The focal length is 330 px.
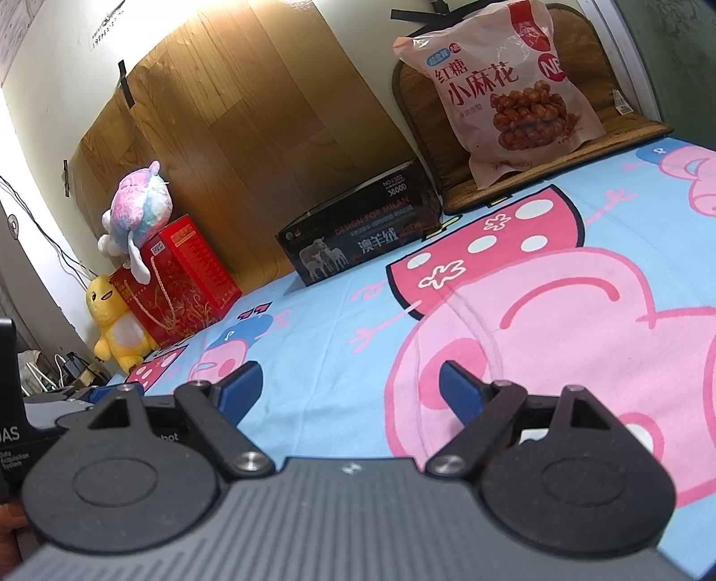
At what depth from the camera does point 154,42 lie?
1.402 ft

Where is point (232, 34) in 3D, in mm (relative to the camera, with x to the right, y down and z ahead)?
(-191, -408, 396)

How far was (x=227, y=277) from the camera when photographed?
0.631 metres

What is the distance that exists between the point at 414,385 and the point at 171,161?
59.8 cm

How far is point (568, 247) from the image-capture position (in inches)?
8.08

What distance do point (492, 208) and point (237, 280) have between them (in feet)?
1.650

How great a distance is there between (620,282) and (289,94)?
18.84 inches

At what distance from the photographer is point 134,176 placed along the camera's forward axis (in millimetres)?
498

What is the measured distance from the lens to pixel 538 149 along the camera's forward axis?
350 mm

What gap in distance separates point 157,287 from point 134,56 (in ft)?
1.619

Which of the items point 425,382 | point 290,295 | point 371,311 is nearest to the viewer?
point 425,382

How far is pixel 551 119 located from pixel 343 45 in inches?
12.76

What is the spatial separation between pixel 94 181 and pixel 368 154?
0.653 meters

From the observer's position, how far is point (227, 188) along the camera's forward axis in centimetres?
55.1

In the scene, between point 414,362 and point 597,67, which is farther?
point 597,67

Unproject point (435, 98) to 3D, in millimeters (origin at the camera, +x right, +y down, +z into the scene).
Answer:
(125, -280, 426)

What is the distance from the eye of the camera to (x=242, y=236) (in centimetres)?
60.1

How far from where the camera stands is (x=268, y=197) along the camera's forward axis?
55.0 centimetres

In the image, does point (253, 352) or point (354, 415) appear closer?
point (354, 415)

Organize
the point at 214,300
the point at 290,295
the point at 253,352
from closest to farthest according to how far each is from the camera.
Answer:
1. the point at 253,352
2. the point at 290,295
3. the point at 214,300

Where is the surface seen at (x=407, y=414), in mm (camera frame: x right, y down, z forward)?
(31, 71, 174)

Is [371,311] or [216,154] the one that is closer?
[371,311]

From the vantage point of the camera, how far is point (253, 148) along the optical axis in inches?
19.60
